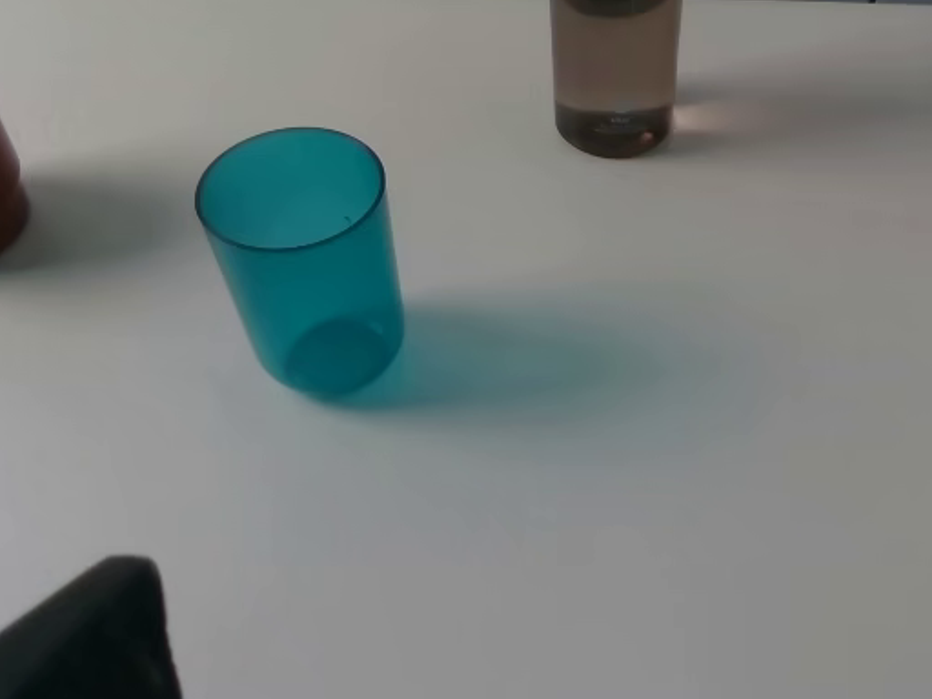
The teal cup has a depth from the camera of 39.6 cm.
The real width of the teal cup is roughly 6.3 cm.
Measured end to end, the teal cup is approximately 11.3 cm.
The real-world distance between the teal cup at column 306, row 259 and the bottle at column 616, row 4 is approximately 20.2 cm.
